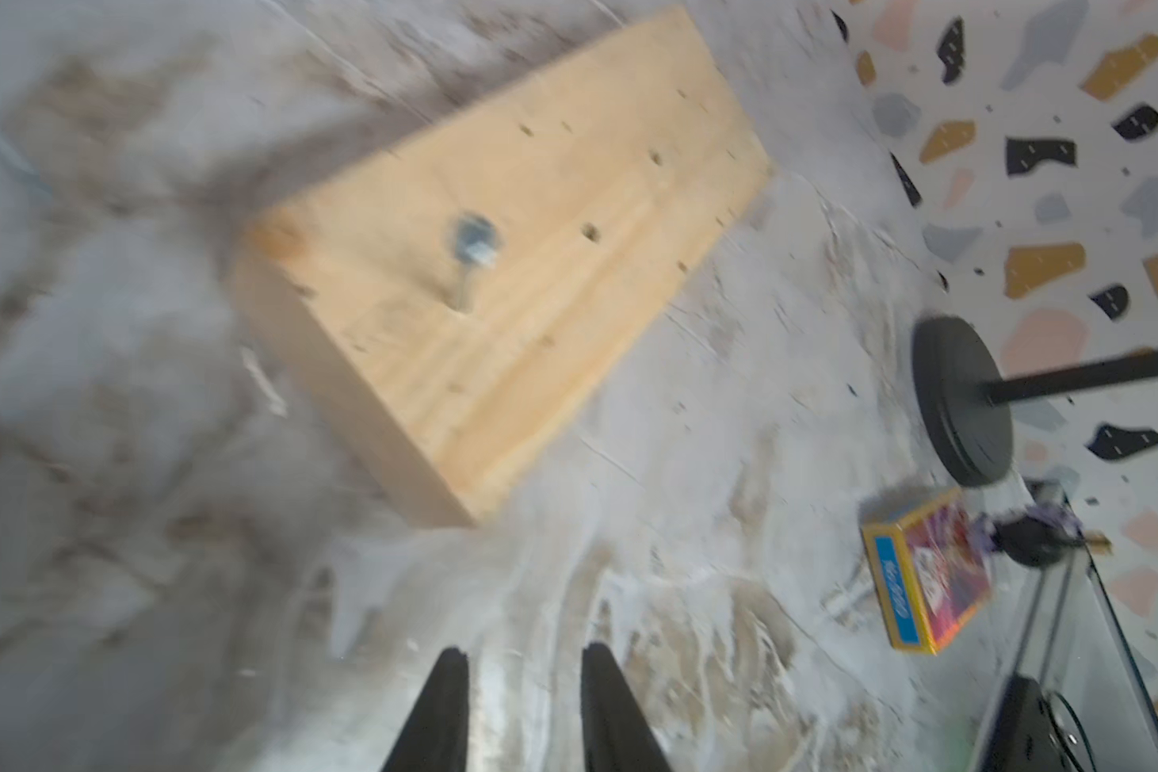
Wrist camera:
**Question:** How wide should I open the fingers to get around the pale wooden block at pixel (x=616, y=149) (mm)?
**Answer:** 75 mm

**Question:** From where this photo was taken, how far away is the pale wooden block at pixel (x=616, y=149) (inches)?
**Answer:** 6.8 in

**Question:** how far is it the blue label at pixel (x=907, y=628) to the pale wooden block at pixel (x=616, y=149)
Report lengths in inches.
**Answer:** 10.4 in

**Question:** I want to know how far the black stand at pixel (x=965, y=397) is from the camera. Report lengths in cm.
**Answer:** 35.3 cm

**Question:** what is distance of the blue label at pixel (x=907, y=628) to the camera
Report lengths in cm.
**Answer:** 26.5 cm

